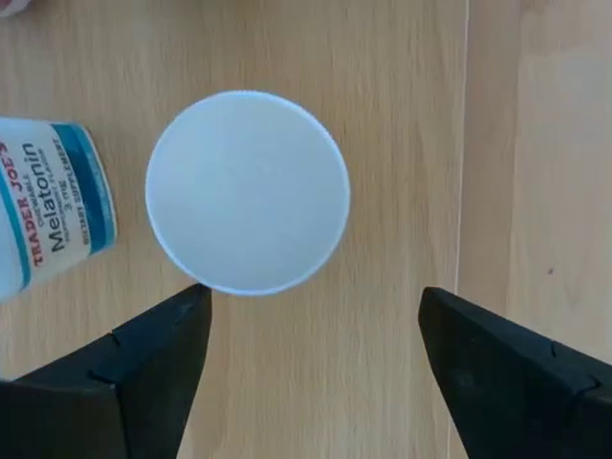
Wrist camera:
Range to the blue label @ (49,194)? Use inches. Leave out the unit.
4.7
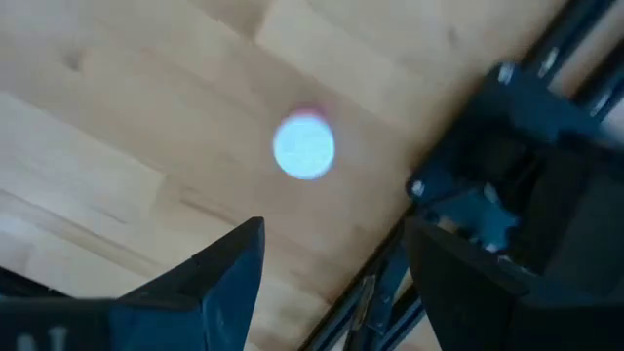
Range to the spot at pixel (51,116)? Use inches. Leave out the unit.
10.1
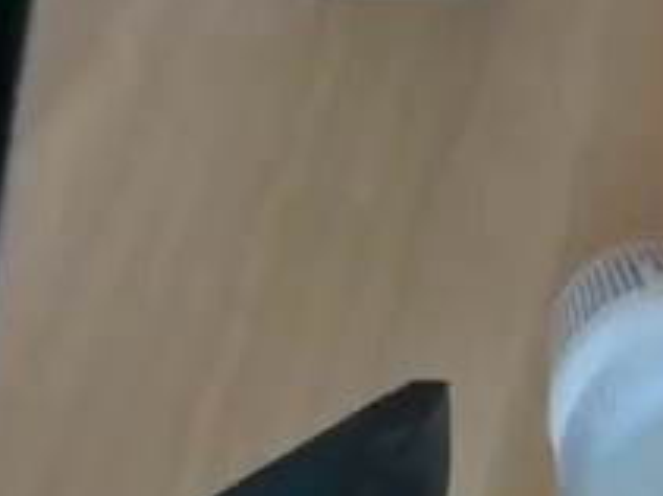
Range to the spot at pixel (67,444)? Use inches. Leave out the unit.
7.3
